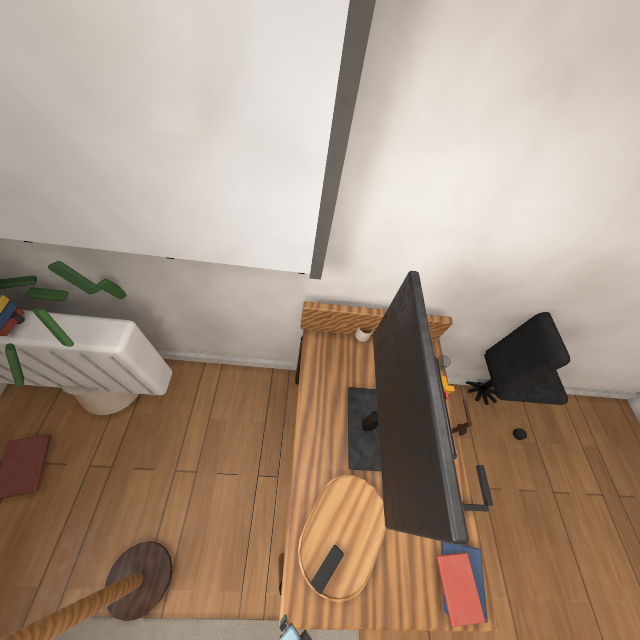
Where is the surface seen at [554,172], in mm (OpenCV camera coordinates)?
(752, -473, 934)

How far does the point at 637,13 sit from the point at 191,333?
216.1 centimetres

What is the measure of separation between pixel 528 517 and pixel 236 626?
191.5 centimetres

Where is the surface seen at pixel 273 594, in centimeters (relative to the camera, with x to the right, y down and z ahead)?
(-25.6, 151.4, 160.5)

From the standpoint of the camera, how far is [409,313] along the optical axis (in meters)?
0.986

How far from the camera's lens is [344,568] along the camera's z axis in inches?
43.72

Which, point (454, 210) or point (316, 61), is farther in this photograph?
point (454, 210)

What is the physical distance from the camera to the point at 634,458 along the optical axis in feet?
7.481

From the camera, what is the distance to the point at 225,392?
2.156 metres

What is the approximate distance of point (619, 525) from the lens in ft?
6.595

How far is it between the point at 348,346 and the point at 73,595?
1928 mm

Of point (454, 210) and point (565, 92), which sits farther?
point (454, 210)

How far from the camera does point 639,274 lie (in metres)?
1.303

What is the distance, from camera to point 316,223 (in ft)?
3.301

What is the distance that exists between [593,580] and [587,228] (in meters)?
2.217

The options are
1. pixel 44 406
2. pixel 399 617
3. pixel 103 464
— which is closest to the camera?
pixel 399 617

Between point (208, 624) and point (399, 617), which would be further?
point (208, 624)

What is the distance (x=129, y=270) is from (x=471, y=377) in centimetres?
246.7

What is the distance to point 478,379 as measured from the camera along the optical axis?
2.378m

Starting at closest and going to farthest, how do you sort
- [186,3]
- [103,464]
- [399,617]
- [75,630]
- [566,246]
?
[186,3]
[399,617]
[566,246]
[75,630]
[103,464]

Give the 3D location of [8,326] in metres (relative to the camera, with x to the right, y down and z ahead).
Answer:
(-1.350, 0.028, 1.262)

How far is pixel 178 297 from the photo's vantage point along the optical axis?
1.598 metres

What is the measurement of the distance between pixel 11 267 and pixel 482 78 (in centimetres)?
209.5
